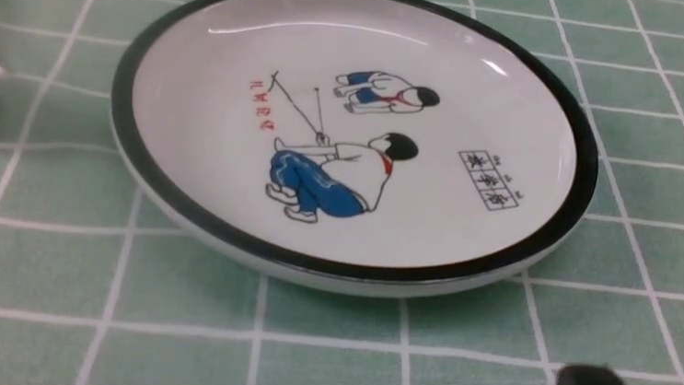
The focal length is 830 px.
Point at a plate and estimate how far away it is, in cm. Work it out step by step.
Position in the image: (355, 140)
Edge pixels: (112, 94), (594, 185)
Size in the image = sqrt((594 - 112)^2 + (185 - 94)^2) = 491 px
Physical size: about 18.9 cm
Depth = focal length * physical size / size in the image = 830 * 18.9 / 491 = 31.9 cm
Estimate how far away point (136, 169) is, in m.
0.287
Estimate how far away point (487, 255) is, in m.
0.291
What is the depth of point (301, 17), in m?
0.398
